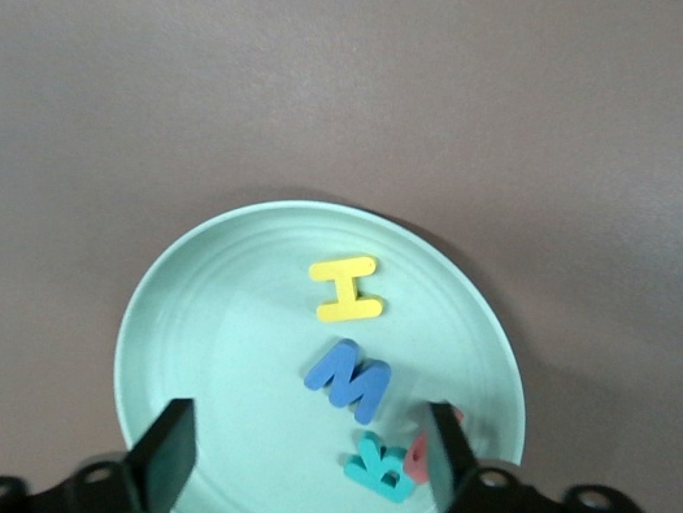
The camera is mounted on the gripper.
Which is the far one, the spot at <149, 403> or the spot at <133, 507>? Answer: spot at <149, 403>
Is the spot at <31, 365> farther from the camera than the spot at <410, 116>? (yes/no) Answer: yes
What distance separates the spot at <310, 81> from the camera, in centimetres? Answer: 23.7
Camera distance of the spot at <546, 68>, in centimetres? Answer: 21.7
